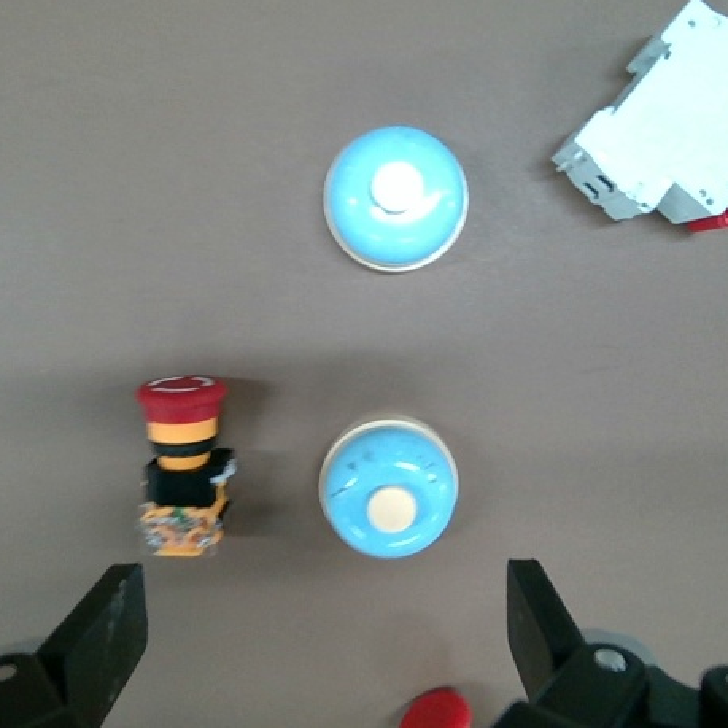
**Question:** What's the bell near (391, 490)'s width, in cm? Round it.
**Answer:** Probably around 6 cm.

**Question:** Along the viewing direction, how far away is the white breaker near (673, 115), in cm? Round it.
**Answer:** The camera is 25 cm from the white breaker near (673, 115).

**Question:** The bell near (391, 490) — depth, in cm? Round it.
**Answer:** That's 26 cm.

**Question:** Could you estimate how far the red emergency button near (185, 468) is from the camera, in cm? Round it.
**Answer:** It's about 27 cm away.

